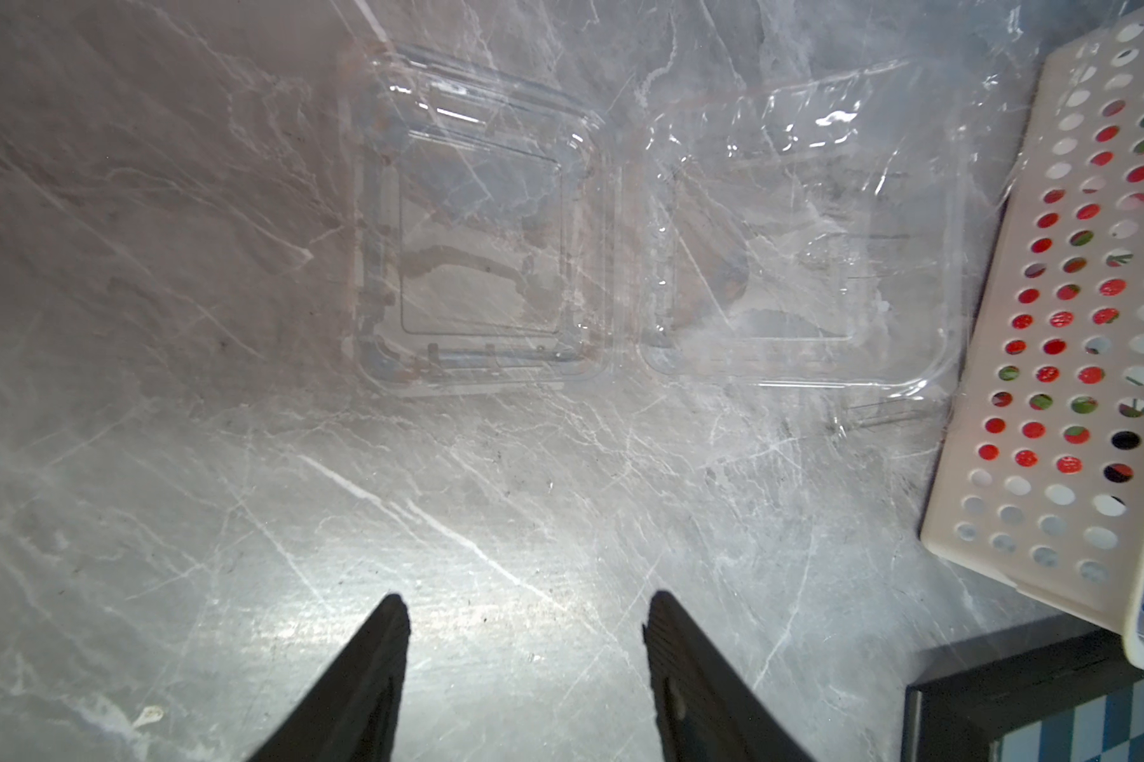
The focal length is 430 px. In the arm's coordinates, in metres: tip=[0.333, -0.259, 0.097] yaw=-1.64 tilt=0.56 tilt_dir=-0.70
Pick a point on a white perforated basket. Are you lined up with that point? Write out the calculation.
White perforated basket: at (1029, 416)
Spot straight below the gripper: (463, 503)
Offset right in the image: about 0.297 m
Offset up in the image: about 0.026 m
Image right, in the arm's axes = (cos(yaw), sin(yaw)) = (cos(-1.64), sin(-1.64)) = (-0.069, -0.998)
Image up, in the arm's axes = (-sin(yaw), cos(yaw)) = (0.998, -0.069)
Move = offset right * image right + offset up * image up = 0.297 * (-0.069, -0.998) + 0.026 * (0.998, -0.069) = (0.005, -0.298) m
Goal = tip + move = (0.333, -0.259) + (0.005, -0.298) = (0.338, -0.557) m
Distance to move = sqrt(0.005^2 + (-0.298)^2) = 0.298 m
Lined up (within 0.02 m)? 0.298 >= 0.02, so no
